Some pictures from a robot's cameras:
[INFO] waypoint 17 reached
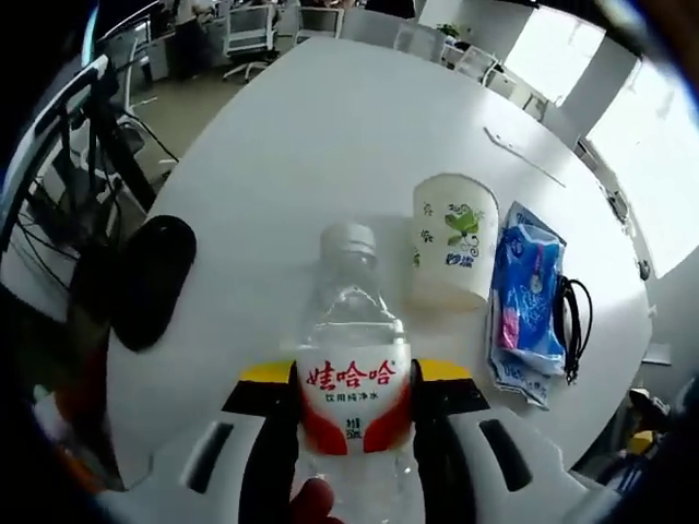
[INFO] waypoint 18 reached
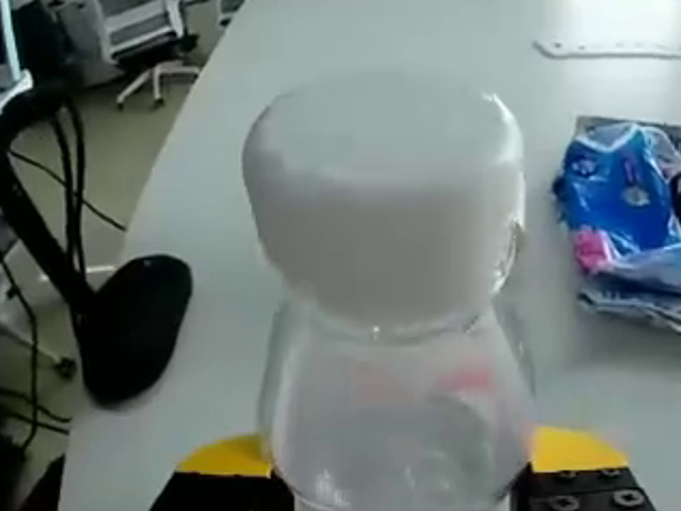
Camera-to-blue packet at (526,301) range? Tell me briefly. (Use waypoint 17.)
Its depth is about 6.4 inches.
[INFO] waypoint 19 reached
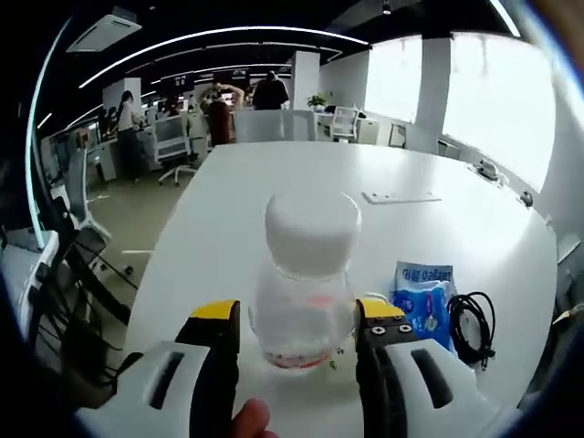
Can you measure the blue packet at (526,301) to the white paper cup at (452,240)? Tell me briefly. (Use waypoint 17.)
Straight line: 4.4 inches.
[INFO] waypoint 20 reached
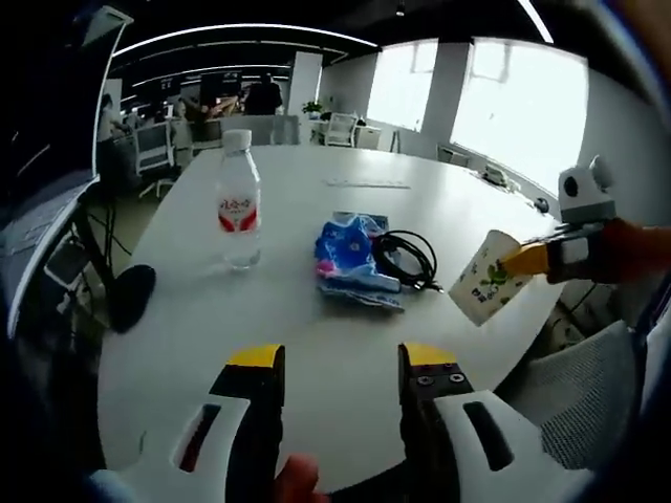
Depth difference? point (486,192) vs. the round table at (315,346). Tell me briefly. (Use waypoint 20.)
About 30.3 inches further away.
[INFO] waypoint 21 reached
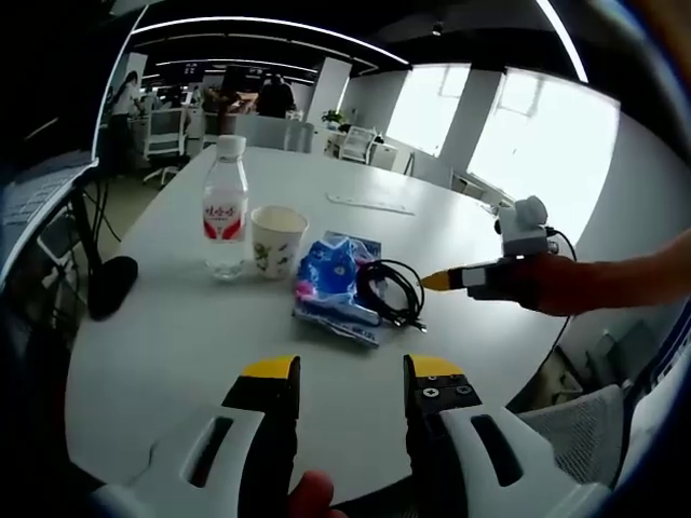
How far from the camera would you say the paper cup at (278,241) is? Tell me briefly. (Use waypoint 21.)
I'd estimate 9.8 inches.
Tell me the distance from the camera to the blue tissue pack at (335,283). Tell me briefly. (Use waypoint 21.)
That's 11.7 inches.
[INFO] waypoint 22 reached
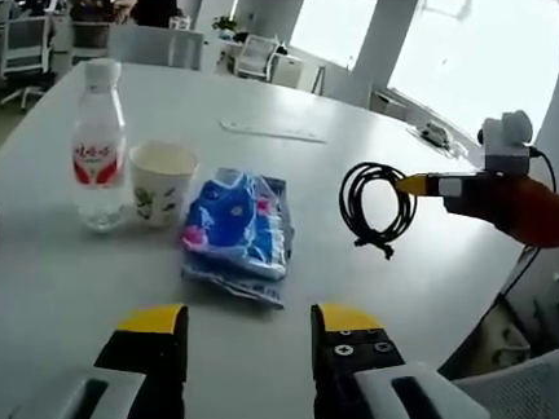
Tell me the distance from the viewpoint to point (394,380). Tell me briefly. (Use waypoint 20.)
Depth: 7.2 inches.
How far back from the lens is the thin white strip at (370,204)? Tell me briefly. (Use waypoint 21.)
Close to 25.4 inches.
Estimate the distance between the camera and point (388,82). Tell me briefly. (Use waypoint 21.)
It's roughly 161.2 inches from the lens.
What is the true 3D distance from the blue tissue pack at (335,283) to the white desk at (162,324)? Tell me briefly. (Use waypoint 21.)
Just about 8.8 inches.
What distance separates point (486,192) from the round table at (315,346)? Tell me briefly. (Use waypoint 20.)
Straight line: 46.6 inches.
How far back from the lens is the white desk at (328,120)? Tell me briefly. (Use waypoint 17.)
About 9.4 inches.
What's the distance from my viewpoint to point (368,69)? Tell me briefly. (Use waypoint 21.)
I'd say 176.1 inches.
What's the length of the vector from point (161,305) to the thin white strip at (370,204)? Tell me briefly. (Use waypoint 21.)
They're about 22.5 inches apart.
